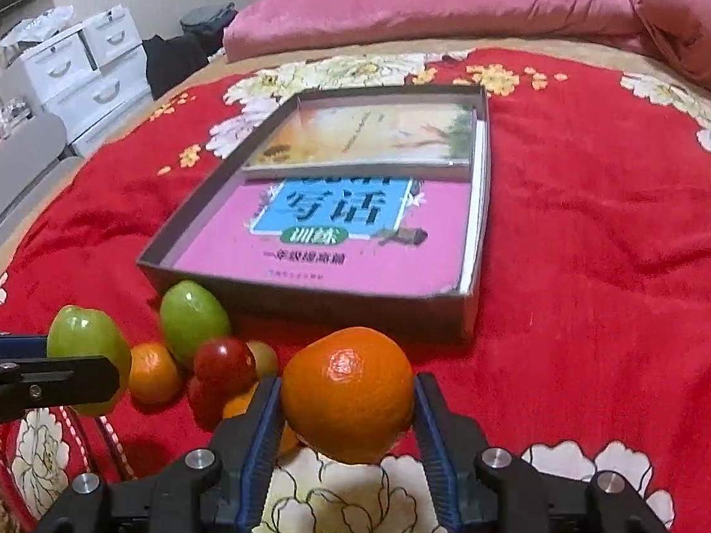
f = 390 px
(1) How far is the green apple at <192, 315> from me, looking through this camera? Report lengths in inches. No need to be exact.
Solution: About 8 inches.
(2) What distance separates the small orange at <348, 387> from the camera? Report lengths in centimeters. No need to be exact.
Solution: About 10 centimeters.
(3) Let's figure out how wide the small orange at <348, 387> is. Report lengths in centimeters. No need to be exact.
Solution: About 4 centimeters.
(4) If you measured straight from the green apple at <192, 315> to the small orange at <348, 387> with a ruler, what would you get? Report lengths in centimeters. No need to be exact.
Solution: About 14 centimeters.
